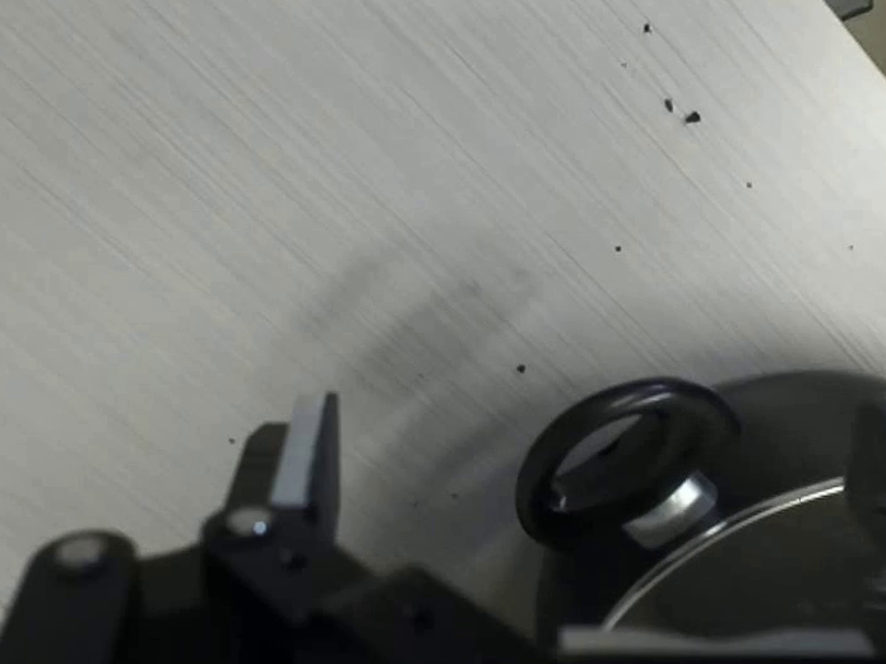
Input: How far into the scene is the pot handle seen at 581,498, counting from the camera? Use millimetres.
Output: 323
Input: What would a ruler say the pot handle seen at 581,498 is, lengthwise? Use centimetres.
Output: 7.8
